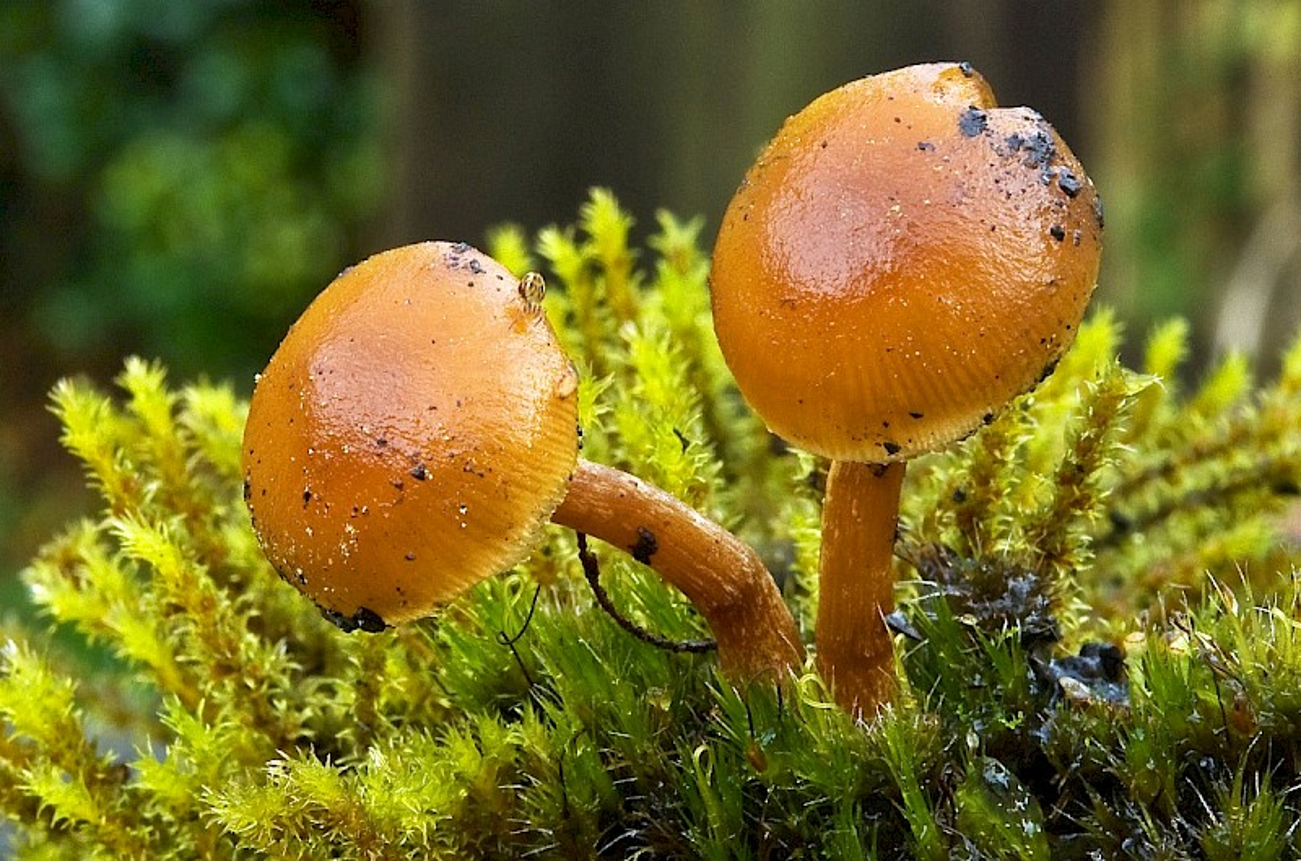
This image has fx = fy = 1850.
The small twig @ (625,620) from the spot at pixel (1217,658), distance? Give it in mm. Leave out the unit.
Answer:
40
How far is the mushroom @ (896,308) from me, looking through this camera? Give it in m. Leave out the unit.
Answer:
0.109
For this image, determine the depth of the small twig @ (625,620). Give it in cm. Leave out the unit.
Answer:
12.8
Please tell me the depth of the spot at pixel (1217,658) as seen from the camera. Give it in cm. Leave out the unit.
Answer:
12.1
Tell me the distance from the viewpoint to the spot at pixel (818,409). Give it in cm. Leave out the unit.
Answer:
11.1
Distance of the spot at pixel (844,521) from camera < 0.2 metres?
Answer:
yes
